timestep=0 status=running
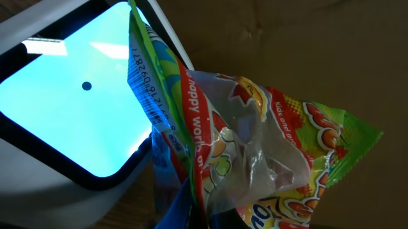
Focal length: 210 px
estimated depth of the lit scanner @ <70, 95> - 0.089 m
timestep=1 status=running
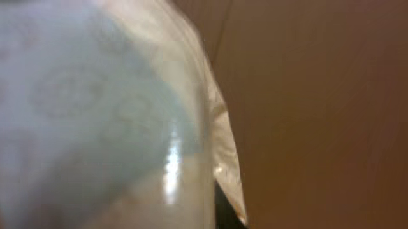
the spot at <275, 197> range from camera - 0.381 m
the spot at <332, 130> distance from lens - 0.339 m
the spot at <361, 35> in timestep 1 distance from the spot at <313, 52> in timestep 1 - 0.069 m
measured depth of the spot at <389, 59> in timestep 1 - 0.301 m
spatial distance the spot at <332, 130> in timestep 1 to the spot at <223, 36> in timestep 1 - 0.236 m
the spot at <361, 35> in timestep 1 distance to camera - 0.287 m
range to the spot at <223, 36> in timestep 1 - 0.275 m
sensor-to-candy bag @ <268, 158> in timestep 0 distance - 0.099 m
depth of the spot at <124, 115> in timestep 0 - 0.109 m
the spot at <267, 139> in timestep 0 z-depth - 0.102 m
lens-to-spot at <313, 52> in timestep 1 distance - 0.291 m
